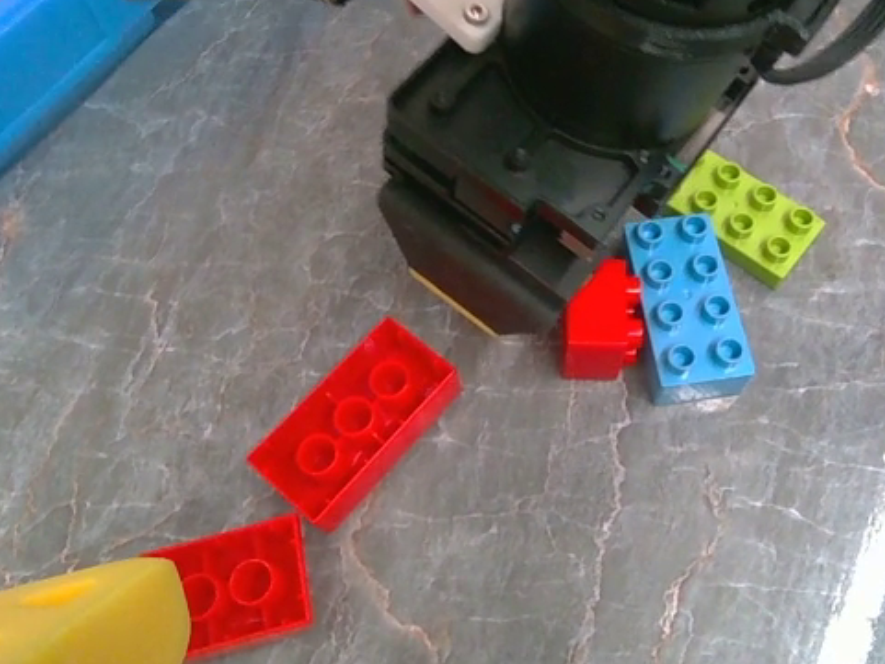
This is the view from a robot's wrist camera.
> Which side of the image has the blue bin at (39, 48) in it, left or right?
left
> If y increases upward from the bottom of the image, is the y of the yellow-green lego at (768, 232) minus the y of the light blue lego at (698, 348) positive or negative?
positive
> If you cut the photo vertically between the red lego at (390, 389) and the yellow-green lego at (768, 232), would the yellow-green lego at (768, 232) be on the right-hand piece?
yes
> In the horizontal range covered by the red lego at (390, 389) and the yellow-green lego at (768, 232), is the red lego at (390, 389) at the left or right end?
left
